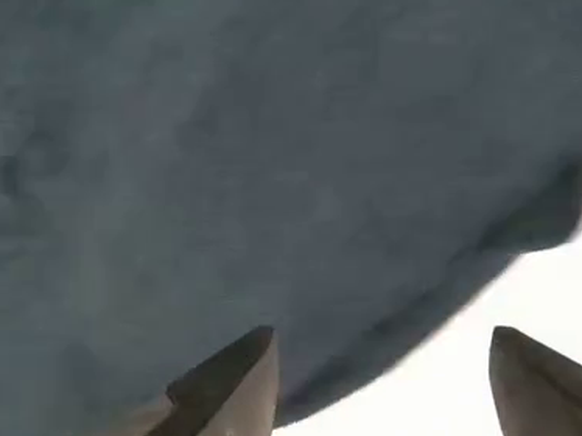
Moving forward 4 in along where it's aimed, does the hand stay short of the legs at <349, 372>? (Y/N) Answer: N
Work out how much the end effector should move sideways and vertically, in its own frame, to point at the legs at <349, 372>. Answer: left by 0.2 in; down by 1.9 in
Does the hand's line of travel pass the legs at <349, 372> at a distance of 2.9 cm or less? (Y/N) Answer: N
